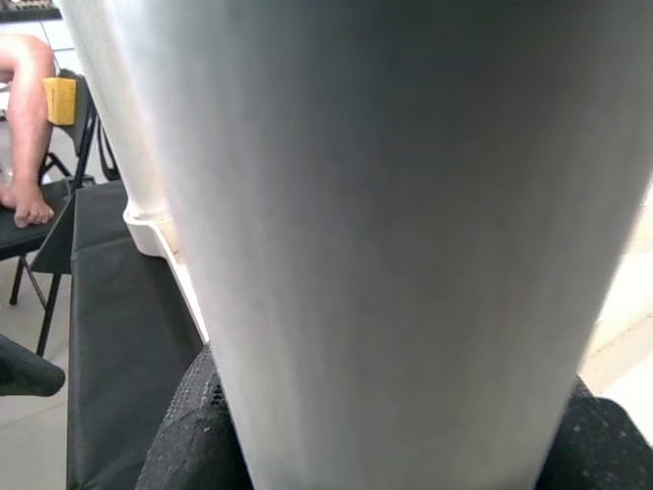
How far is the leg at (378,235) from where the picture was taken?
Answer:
1.9 in
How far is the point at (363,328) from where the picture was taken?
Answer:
2.1 in
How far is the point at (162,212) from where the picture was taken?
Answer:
14.0 in
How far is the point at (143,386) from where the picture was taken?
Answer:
9.9 in
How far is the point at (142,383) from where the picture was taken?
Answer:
10.0 in
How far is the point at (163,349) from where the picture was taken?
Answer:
10.8 in
